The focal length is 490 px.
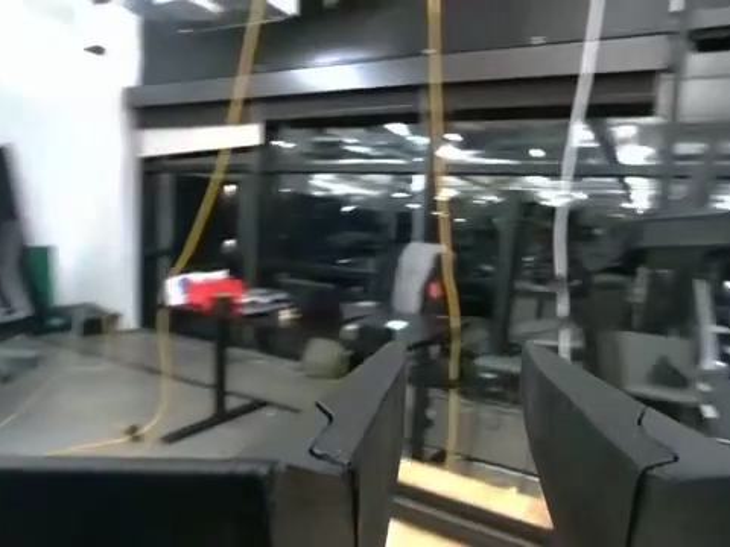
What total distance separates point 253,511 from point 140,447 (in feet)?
10.41

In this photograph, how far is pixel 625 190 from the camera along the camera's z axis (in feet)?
10.17

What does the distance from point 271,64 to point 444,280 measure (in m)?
2.33

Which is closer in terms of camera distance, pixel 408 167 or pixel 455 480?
pixel 455 480

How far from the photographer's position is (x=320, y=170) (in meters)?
4.04

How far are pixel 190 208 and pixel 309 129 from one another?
1.45m

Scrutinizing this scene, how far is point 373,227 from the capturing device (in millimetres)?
3866

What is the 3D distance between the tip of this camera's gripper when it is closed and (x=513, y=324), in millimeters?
1111

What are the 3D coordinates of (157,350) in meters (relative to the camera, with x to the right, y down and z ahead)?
(-1.858, 0.695, 4.639)

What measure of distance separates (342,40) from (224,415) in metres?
2.81

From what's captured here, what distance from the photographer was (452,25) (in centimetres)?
332.2

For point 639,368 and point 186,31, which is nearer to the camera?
point 639,368

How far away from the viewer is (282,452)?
62 millimetres

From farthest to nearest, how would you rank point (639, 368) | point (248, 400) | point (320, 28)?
point (320, 28), point (248, 400), point (639, 368)

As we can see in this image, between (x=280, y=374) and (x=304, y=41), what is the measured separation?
2.64m

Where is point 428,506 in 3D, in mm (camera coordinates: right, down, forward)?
(99, 365, 756)

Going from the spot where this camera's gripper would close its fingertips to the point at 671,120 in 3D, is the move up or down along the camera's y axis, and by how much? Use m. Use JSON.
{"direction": "up", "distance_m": 0.998}

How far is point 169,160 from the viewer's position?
15.758 feet

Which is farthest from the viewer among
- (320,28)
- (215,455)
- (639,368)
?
(320,28)

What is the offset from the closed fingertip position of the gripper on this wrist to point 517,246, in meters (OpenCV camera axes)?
(0.341, -0.083, 1.029)

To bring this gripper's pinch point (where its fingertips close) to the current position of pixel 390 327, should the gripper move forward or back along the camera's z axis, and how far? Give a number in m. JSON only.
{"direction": "forward", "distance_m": 2.128}

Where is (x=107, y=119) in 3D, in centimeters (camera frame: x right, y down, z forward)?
(-237.1, -143.0, 481.4)

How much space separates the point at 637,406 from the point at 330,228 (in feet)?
13.10

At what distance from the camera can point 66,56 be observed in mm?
4499

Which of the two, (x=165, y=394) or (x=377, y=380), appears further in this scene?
(x=165, y=394)

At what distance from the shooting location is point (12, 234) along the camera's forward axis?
12.735 feet

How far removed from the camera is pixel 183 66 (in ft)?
14.81
